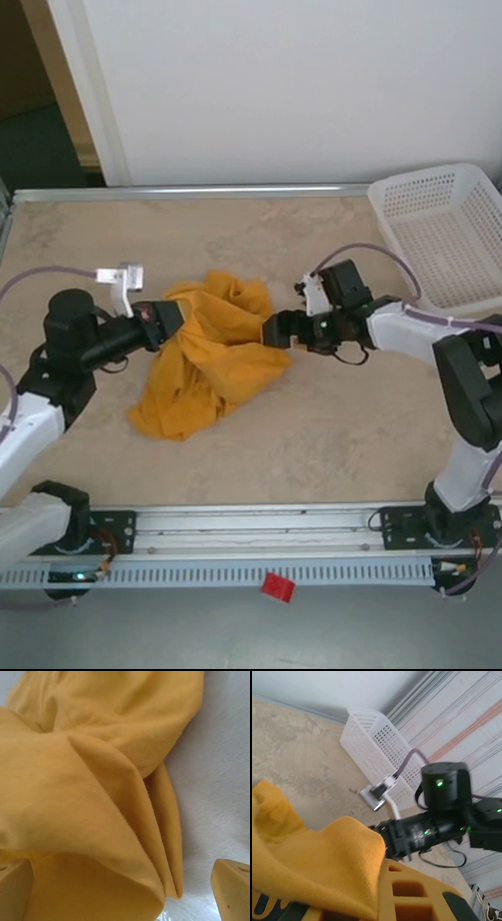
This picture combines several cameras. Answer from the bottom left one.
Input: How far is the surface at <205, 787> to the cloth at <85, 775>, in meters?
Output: About 0.071 meters
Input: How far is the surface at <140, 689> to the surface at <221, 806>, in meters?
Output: About 0.083 meters
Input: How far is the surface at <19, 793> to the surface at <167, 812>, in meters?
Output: About 0.083 meters
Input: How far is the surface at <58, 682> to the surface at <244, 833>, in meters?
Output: About 0.166 meters
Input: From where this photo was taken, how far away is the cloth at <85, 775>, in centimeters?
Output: About 8.8 centimeters
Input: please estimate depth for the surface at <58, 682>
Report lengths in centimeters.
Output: About 15.8 centimeters
